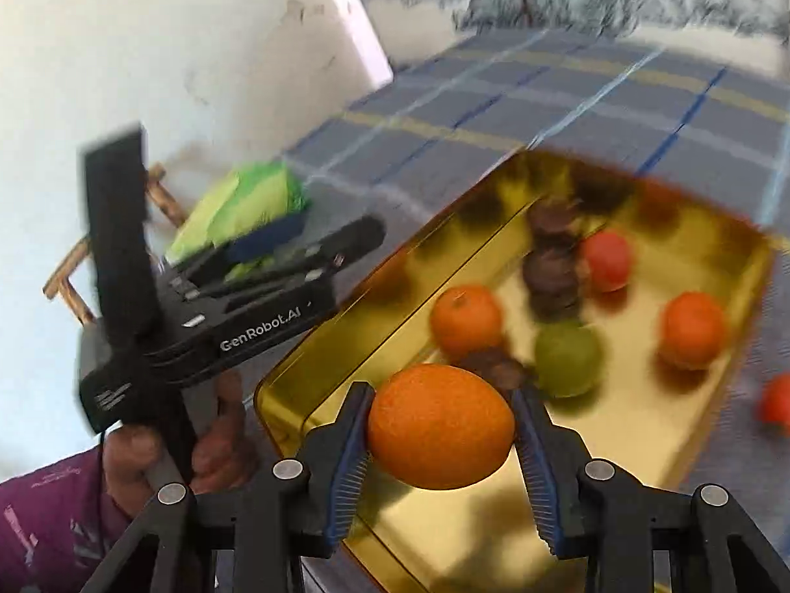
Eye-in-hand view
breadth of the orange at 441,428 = 4cm
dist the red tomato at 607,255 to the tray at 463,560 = 17cm
